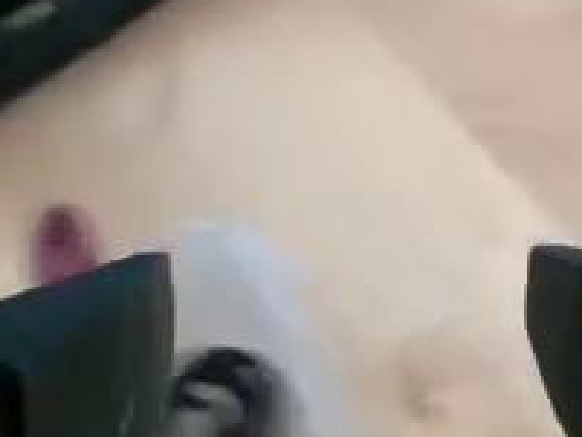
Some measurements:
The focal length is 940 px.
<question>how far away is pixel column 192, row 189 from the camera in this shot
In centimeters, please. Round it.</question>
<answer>37</answer>
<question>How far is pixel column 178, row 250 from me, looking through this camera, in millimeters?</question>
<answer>358</answer>
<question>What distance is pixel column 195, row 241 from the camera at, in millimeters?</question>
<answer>357</answer>
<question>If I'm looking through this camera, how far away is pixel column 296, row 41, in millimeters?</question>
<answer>388</answer>
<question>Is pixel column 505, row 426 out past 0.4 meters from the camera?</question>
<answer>No</answer>
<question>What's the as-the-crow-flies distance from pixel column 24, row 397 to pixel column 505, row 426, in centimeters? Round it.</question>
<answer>25</answer>
